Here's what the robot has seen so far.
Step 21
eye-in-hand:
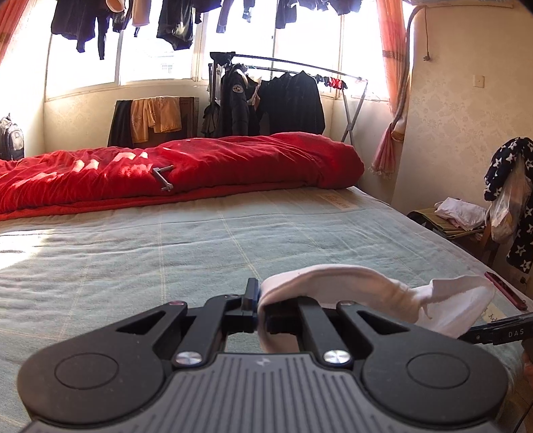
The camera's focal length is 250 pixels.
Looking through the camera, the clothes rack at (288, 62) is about 1.73 metres away.
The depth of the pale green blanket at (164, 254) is 0.46 metres.
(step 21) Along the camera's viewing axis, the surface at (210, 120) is 1.83 metres out.
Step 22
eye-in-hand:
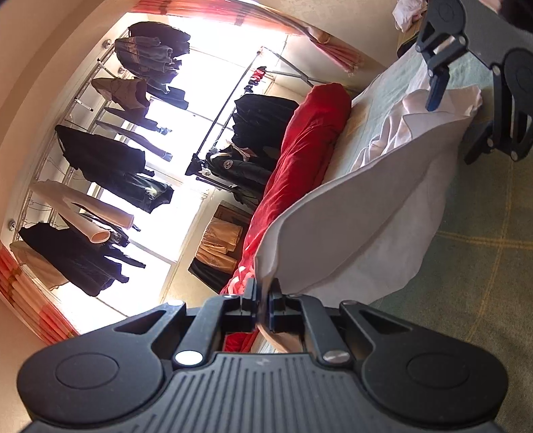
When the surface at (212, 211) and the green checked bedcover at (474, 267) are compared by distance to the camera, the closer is the green checked bedcover at (474, 267).
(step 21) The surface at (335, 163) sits 0.91 metres from the camera.
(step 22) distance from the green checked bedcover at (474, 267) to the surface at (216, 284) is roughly 1.84 metres
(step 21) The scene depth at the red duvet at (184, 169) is 0.75 metres.
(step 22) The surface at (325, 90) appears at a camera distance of 0.88 metres.
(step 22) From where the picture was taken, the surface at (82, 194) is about 1.67 metres away.
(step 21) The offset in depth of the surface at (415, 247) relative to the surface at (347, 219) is -0.13 metres.
